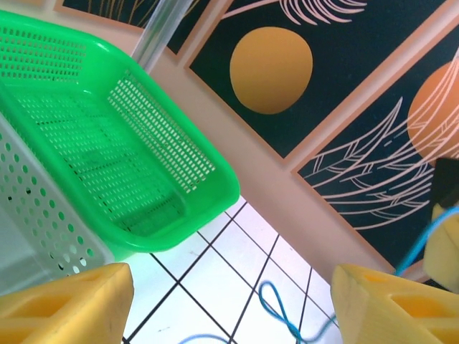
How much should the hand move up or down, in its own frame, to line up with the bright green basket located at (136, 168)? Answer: 12.8 cm down
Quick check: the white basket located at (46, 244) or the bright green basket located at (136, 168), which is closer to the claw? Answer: The white basket
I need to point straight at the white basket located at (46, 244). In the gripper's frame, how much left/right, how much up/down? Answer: 17.9 cm left and 11.1 cm down
